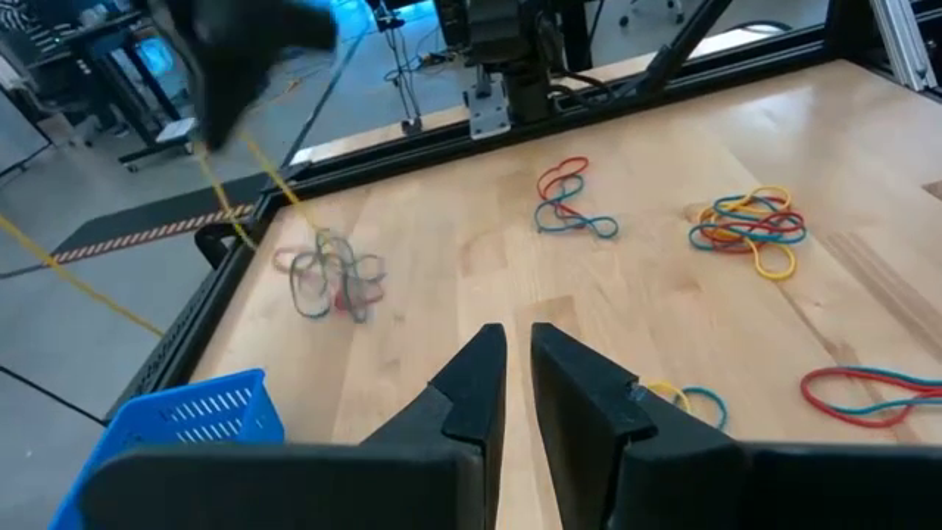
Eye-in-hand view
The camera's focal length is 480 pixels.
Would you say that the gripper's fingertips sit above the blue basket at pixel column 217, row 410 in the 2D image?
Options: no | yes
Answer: yes
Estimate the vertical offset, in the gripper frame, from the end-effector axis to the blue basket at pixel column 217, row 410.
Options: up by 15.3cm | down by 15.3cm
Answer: down by 15.3cm
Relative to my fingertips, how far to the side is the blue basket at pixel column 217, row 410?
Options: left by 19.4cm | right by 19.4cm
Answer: left by 19.4cm
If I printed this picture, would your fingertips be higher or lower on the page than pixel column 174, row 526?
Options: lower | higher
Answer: higher
